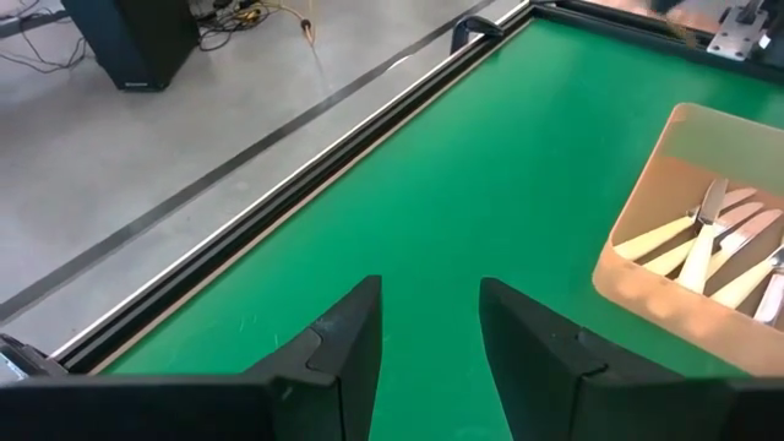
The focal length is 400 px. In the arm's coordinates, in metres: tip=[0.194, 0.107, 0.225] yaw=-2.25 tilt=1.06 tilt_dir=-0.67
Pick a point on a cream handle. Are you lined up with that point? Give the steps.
Cream handle: at (733, 293)
Spot straight below the gripper: below the picture
Gap right in the picture: about 0.281 m
Gap up in the picture: about 0.122 m
Picture right, in the arm's axes = (cos(yaw), sin(yaw)) = (cos(-2.25), sin(-2.25)) = (-0.628, -0.778)
Picture up, in the arm's axes = (-sin(yaw), cos(yaw)) = (0.778, -0.628)
Move = gap right * picture right + gap up * picture up = 0.281 * (-0.628, -0.778) + 0.122 * (0.778, -0.628) = (-0.082, -0.295) m
New position = tip + move = (0.194, 0.107) + (-0.082, -0.295) = (0.112, -0.188) m
Distance to move = sqrt((-0.082)^2 + (-0.295)^2) = 0.306 m
Lined up (within 0.02 m)? 0.306 >= 0.02, so no
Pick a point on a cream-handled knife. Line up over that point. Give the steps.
Cream-handled knife: at (670, 259)
Spot straight below the gripper: below the picture
Gap right in the picture: about 0.247 m
Gap up in the picture: about 0.162 m
Picture right, in the arm's axes = (cos(yaw), sin(yaw)) = (cos(-2.25), sin(-2.25)) = (-0.628, -0.778)
Picture up, in the arm's axes = (-sin(yaw), cos(yaw)) = (0.778, -0.628)
Move = gap right * picture right + gap up * picture up = 0.247 * (-0.628, -0.778) + 0.162 * (0.778, -0.628) = (-0.029, -0.294) m
New position = tip + move = (0.194, 0.107) + (-0.029, -0.294) = (0.165, -0.187) m
Distance to move = sqrt((-0.029)^2 + (-0.294)^2) = 0.295 m
Lined up before moving (within 0.02 m)? 0.295 >= 0.02, so no
